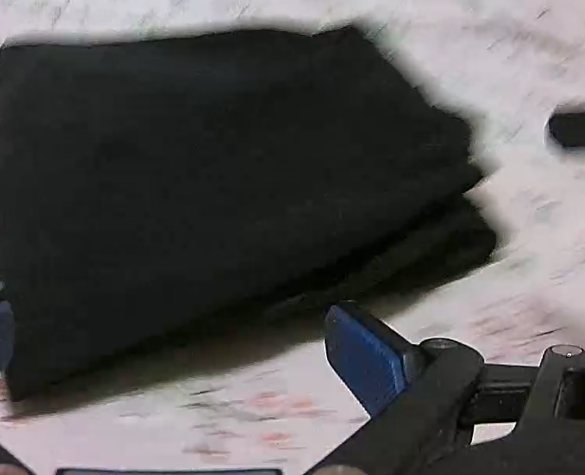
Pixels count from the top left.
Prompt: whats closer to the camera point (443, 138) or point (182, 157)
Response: point (182, 157)

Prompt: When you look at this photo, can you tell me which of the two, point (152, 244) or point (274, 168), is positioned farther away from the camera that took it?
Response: point (274, 168)

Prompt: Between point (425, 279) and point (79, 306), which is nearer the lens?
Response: point (79, 306)

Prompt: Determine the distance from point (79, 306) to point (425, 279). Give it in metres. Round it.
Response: 0.18

